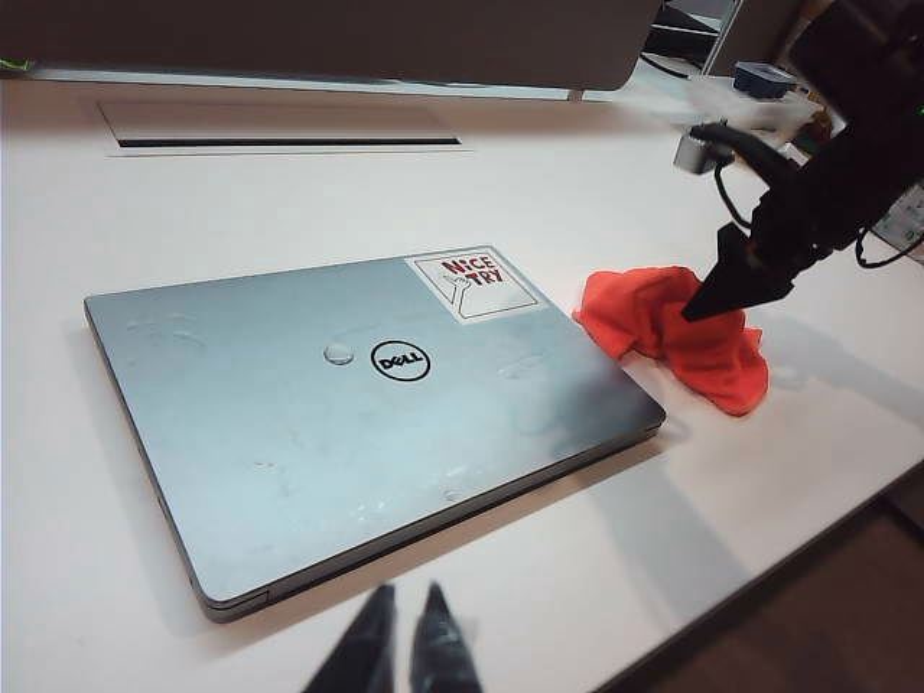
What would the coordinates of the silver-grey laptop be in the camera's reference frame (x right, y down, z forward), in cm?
-8.8, 4.0, 38.8
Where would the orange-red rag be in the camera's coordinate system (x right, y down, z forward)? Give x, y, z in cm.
13.3, -3.3, 55.8
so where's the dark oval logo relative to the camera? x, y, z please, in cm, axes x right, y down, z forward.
-4.9, 0.9, 44.2
